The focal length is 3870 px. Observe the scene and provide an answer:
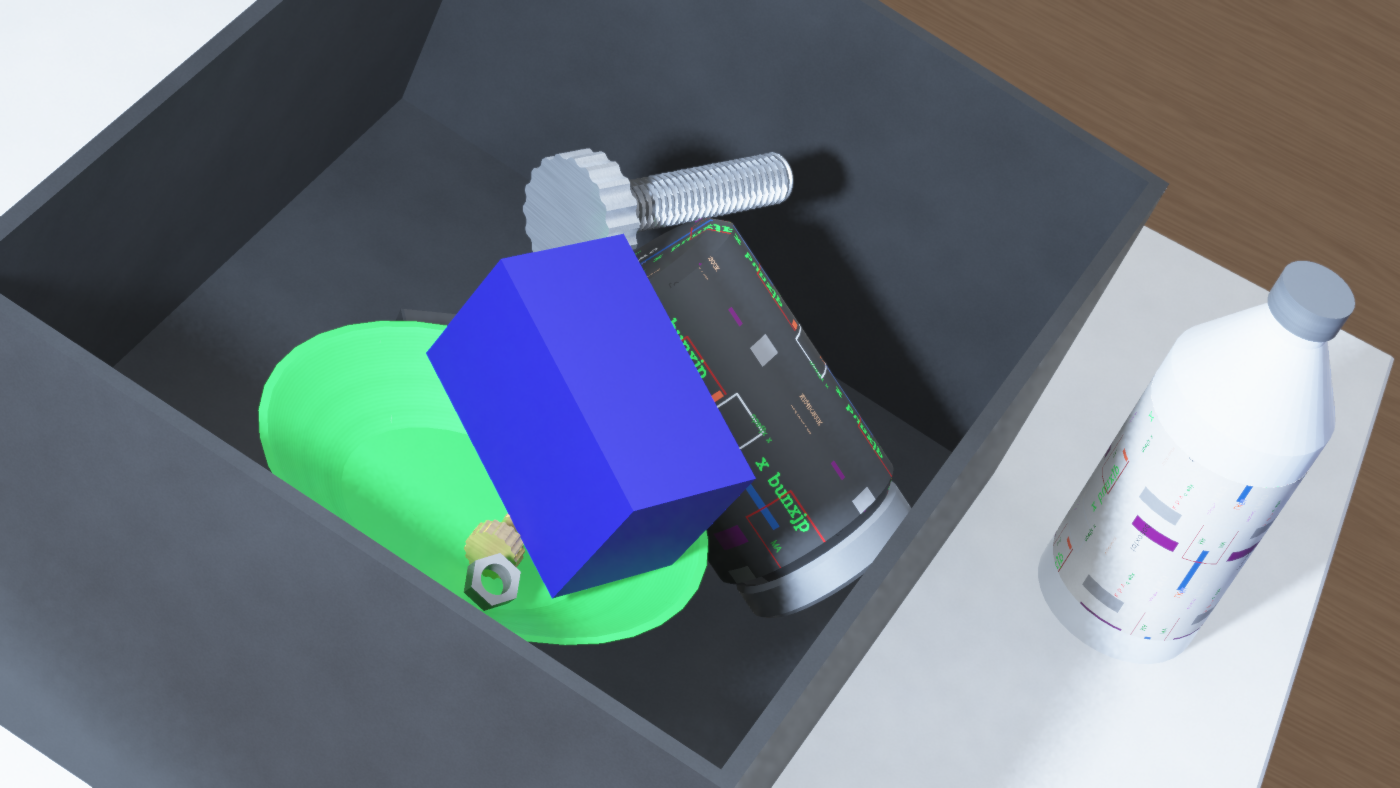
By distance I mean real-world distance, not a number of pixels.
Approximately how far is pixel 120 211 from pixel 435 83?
291mm

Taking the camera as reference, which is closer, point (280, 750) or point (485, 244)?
point (280, 750)

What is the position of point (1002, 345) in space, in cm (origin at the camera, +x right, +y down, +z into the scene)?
(12.2, -1.9, 155.5)

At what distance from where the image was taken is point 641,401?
4.208ft

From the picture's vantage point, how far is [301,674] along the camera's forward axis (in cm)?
124.6

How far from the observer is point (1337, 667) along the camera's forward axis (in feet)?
9.399

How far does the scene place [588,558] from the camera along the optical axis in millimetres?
1280

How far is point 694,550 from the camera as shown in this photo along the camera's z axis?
1.338 metres

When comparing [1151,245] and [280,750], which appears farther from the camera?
[1151,245]

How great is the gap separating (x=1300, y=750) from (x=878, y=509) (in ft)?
4.653

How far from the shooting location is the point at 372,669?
123.1 centimetres

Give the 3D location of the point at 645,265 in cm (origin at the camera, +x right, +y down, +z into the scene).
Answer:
(-2.0, -4.7, 142.7)

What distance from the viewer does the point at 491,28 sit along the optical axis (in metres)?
1.585

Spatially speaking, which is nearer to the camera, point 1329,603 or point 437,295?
point 437,295

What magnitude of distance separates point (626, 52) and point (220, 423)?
23.6cm

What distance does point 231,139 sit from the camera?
1.421m

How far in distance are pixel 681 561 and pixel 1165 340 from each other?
432mm
